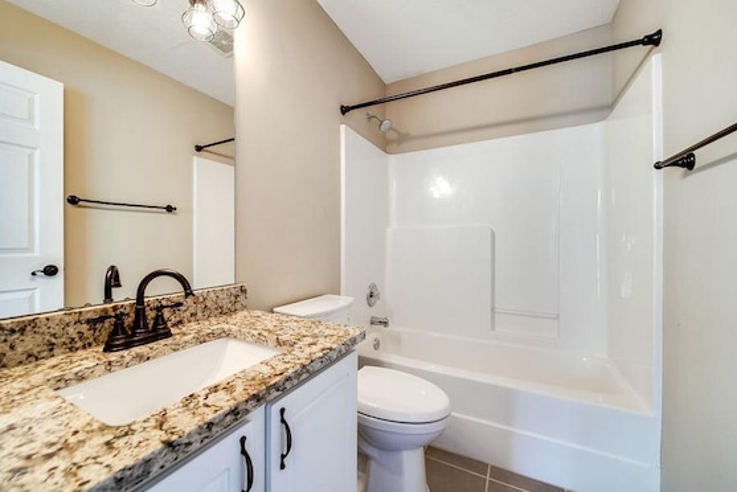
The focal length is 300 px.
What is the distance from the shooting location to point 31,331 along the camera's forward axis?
2.18 ft

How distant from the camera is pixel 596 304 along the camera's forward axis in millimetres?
2010

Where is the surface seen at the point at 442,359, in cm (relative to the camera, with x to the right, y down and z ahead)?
(54, 85, 230)

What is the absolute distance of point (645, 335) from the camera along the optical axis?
56.5 inches

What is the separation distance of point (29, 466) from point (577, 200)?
2559mm

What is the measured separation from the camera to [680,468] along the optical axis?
1.19m

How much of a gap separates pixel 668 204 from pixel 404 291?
1621 millimetres

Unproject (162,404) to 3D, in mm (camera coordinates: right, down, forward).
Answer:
(-559, 425, 767)

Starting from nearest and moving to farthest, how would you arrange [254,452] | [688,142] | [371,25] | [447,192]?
[254,452], [688,142], [371,25], [447,192]

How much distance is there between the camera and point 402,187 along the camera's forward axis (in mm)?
2576

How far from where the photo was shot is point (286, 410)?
676mm

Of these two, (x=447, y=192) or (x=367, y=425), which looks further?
(x=447, y=192)

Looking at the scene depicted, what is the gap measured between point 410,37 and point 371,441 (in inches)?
94.1

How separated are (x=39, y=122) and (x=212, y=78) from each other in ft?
1.97

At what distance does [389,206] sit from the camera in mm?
2617

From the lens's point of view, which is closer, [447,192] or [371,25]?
[371,25]

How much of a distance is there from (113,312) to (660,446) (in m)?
2.10

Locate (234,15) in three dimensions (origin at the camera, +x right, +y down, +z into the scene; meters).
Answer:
(-0.49, -0.84, 1.06)

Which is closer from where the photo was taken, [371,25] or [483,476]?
[483,476]

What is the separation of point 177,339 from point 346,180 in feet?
4.52

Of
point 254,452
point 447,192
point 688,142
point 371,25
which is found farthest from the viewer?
point 447,192

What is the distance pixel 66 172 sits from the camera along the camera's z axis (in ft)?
2.38

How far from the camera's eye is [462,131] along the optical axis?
240 cm
